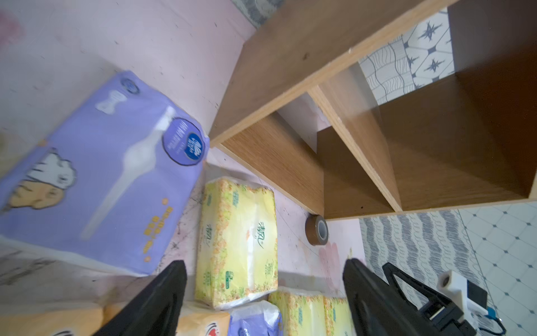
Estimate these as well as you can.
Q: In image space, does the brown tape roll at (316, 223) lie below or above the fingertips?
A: above
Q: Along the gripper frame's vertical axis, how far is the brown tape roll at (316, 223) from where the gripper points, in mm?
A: down 195 millimetres
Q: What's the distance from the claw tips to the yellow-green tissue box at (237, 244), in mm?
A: 130 millimetres
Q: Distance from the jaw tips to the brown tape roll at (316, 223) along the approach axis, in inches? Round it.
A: 9 inches
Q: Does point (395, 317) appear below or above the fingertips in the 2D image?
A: below
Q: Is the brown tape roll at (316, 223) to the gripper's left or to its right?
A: right
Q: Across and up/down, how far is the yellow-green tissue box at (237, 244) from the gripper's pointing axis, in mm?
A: left 32 millimetres; down 87 millimetres
